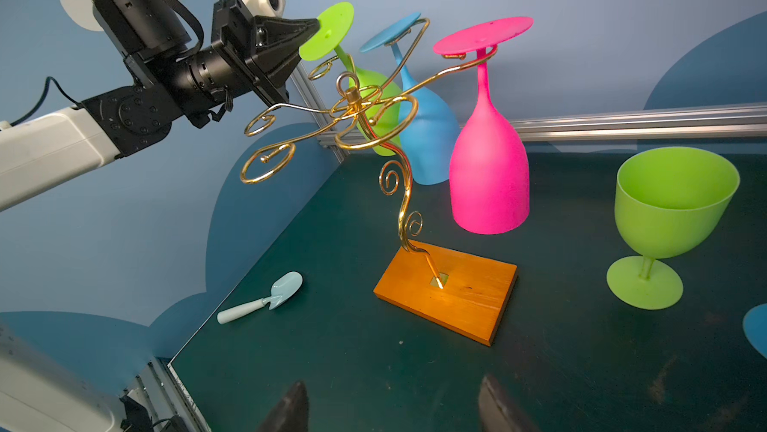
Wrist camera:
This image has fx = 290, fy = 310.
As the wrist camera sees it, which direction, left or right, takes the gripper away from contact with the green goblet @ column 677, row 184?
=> Left.
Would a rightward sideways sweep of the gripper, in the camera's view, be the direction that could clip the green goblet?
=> Yes.
